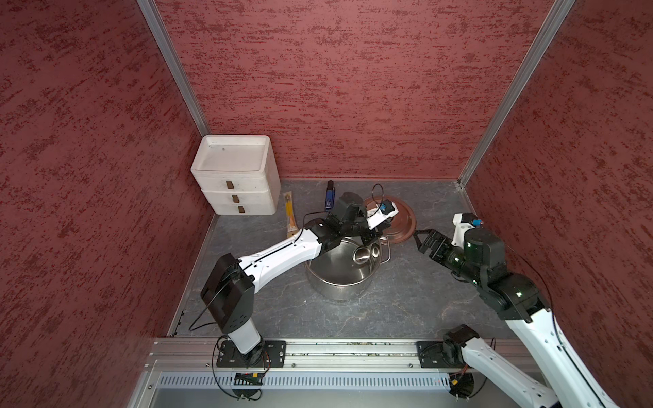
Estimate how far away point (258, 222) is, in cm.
106.7
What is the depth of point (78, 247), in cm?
54.0
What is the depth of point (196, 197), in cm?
99.0
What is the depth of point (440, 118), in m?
1.006
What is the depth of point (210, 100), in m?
0.955
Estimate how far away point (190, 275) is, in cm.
96.3
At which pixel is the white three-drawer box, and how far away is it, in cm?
(236, 174), 91.4 cm
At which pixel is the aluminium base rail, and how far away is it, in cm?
(302, 355), 76.6 cm
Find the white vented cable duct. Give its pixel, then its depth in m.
(213, 379), 0.710 m
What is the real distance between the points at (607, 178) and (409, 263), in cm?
59.6
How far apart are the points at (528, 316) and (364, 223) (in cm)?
38.5
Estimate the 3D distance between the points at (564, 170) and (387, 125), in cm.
59.2
